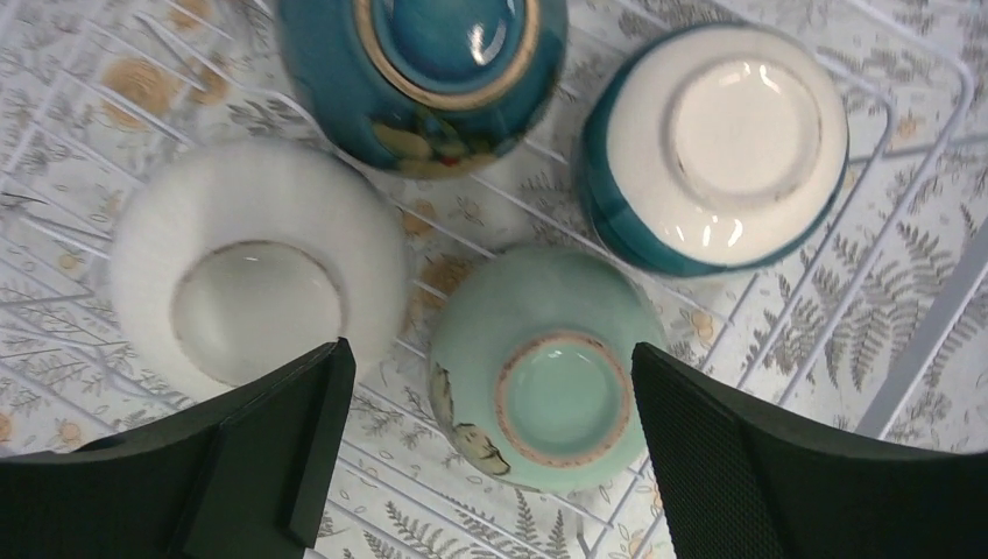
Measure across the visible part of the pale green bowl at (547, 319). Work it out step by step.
Actual size ~ 10.4 cm
Edges: (519, 486), (568, 249)
Apparent size = sqrt((568 - 519)**2 + (486 - 249)**2) = 242 px
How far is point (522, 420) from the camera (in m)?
0.19
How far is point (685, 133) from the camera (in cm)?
18.3
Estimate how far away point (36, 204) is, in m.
0.28
